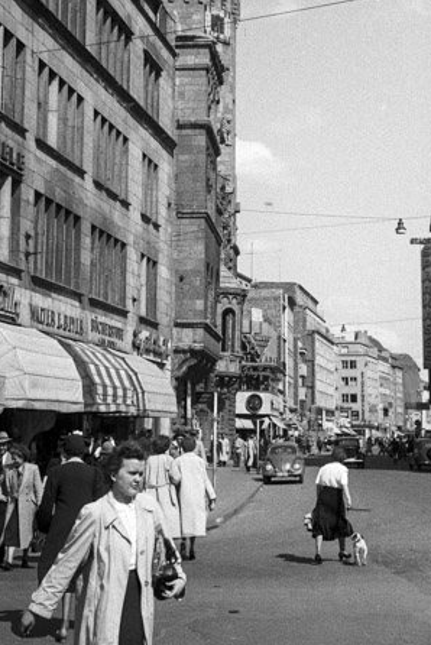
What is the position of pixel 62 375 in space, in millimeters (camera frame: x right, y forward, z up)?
(-3381, 26160, -1162)

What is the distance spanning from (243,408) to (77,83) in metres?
31.9

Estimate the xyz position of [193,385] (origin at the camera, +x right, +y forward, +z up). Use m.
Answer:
(-1.05, 55.22, -2.92)

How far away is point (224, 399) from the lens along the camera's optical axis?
6615 centimetres

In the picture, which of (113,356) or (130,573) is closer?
(130,573)

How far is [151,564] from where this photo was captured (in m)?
6.69

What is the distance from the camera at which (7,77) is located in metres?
27.7

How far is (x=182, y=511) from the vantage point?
17566 mm

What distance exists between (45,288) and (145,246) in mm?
11267

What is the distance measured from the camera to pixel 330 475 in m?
16.4

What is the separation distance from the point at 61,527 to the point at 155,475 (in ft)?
18.9

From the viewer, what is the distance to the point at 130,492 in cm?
666

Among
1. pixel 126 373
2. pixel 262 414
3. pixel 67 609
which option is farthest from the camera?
pixel 262 414

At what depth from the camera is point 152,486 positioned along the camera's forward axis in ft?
56.6

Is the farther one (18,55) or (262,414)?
(262,414)

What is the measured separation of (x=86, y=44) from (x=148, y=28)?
806 cm

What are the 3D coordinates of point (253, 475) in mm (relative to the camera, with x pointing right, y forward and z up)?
(1709, 52983, -6778)

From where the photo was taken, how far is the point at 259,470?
55056mm

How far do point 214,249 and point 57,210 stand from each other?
1101 inches

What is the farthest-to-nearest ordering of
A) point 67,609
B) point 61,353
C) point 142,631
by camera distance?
point 61,353
point 67,609
point 142,631

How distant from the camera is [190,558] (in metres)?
17.9

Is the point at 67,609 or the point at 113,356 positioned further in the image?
the point at 113,356

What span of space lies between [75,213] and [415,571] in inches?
752
